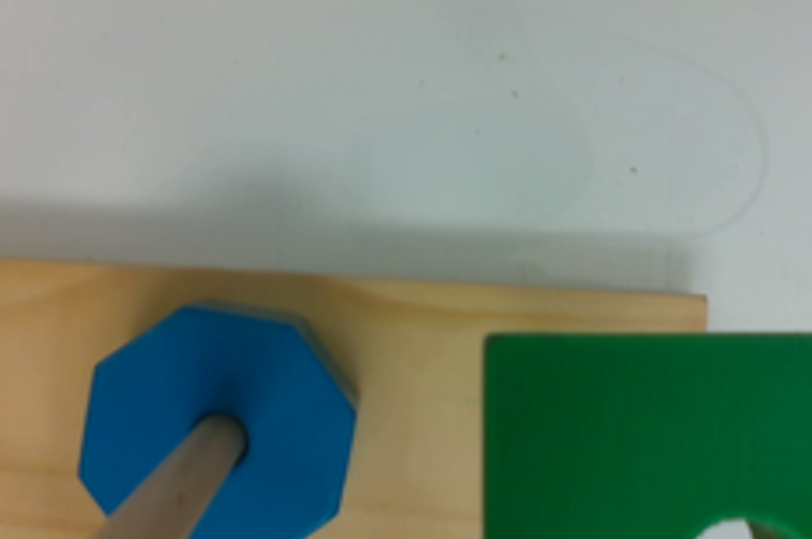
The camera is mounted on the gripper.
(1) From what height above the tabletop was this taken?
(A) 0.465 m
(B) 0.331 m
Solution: (B)
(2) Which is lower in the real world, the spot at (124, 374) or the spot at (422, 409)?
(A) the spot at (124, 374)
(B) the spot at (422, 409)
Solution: (B)
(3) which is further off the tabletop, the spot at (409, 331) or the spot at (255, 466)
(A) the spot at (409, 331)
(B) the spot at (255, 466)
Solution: (B)
